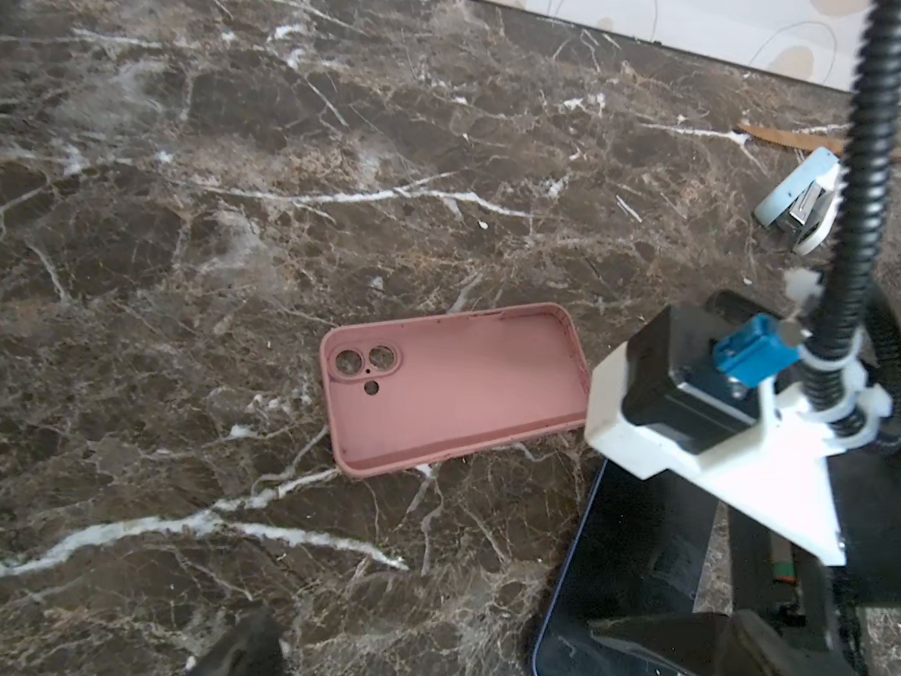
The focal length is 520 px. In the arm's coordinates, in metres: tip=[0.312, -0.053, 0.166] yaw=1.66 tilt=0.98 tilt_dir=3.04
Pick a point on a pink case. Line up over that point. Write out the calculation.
Pink case: at (483, 382)
Spot straight below the gripper: (398, 643)
Gap right in the image ≈ 0.037 m
Gap up in the image ≈ 0.122 m
Image right, in the arm's axes = (cos(yaw), sin(yaw)) = (cos(1.66), sin(1.66)) = (-0.089, 0.996)
Image up, in the arm's axes = (-sin(yaw), cos(yaw)) = (-0.996, -0.089)
Move = gap right × image right + gap up × image up = 0.037 × (-0.089, 0.996) + 0.122 × (-0.996, -0.089) = (-0.125, 0.026) m
Goal = tip + move = (0.312, -0.053) + (-0.125, 0.026) = (0.187, -0.027) m
Length of the move = √((-0.125)² + 0.026²) = 0.128 m
Lined up before moving (within 0.02 m)? 0.128 ≥ 0.02, so no
